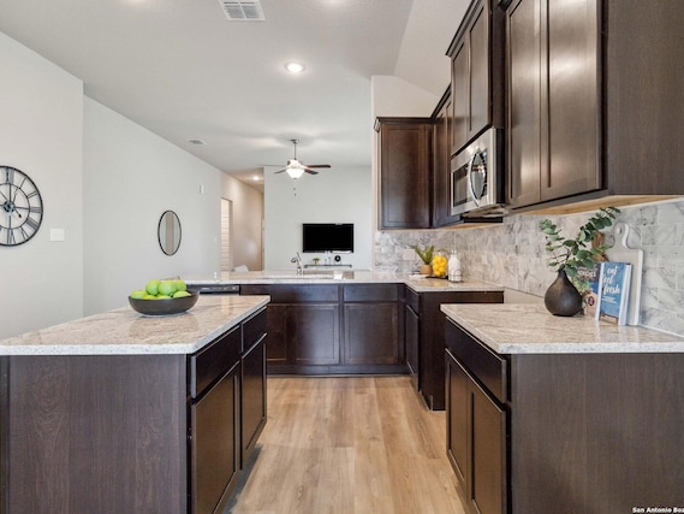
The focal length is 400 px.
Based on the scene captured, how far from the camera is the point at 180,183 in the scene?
272 inches

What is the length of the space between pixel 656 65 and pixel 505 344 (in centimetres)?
95

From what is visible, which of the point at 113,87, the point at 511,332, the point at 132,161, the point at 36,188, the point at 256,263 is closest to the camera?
the point at 511,332

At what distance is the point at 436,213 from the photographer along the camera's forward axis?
3643mm

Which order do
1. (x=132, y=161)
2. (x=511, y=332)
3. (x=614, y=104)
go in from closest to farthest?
(x=614, y=104)
(x=511, y=332)
(x=132, y=161)

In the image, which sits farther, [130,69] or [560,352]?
[130,69]

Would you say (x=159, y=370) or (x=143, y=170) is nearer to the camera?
(x=159, y=370)

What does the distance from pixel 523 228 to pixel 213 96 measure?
3797 millimetres

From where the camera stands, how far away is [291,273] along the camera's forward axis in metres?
4.44

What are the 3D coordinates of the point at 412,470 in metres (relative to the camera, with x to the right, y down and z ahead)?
(0.38, 1.12, 2.11)

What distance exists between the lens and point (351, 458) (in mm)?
2243

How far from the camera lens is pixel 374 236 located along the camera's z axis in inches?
165

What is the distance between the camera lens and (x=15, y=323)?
337 cm

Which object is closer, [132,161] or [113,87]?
[113,87]

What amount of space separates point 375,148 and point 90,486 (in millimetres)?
3702

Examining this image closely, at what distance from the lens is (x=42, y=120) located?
3.62m

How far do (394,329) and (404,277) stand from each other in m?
0.48

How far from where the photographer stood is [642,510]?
1.20 metres

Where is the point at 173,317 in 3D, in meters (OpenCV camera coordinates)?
(-0.74, 0.26, 1.78)

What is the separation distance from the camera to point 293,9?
295cm

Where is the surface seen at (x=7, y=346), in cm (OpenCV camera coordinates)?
(-108, 29, 133)

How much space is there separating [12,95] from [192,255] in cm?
411

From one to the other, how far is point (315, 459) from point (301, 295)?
61.8 inches
